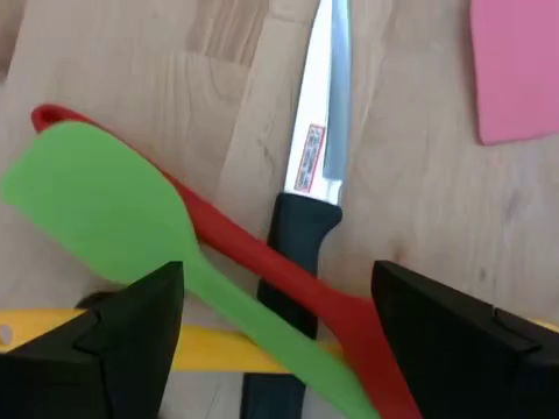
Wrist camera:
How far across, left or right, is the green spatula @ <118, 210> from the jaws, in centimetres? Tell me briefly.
Estimate: 5.0 cm to the left.
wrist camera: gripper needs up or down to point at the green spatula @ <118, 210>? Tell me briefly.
The answer is up.
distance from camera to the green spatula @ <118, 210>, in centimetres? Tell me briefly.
I'd estimate 12.2 cm.
